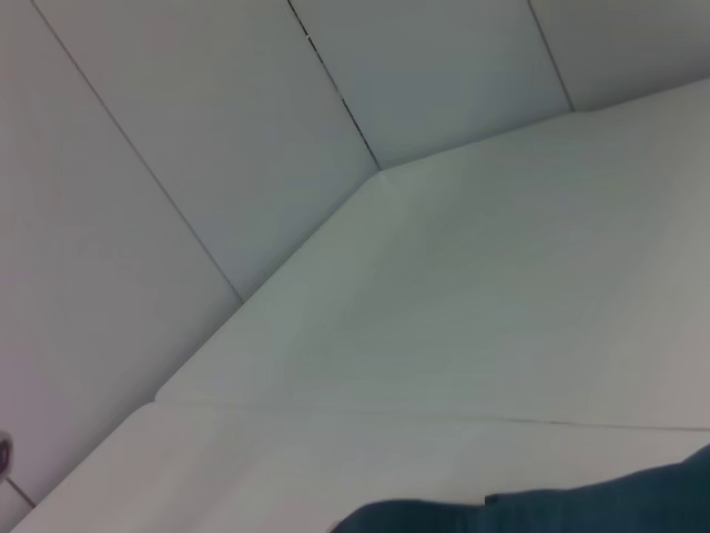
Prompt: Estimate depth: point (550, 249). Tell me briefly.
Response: The photo places point (550, 249) at a depth of 0.669m.

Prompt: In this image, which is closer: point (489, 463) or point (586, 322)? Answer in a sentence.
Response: The nearer to the camera, of point (489, 463) and point (586, 322), is point (489, 463).

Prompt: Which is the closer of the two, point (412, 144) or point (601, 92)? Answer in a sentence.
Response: Between point (412, 144) and point (601, 92), the one closer to the camera is point (601, 92).

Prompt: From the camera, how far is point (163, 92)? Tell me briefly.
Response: The distance from the camera to point (163, 92) is 0.961m.

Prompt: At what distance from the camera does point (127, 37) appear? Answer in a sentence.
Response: Relative to the camera, point (127, 37) sits at a depth of 0.926m.

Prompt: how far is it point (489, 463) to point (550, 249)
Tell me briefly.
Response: From point (489, 463) to point (550, 249) it is 0.275m.

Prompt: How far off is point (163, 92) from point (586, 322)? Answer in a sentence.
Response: In the real scene, point (586, 322) and point (163, 92) are separated by 0.689m, point to point.

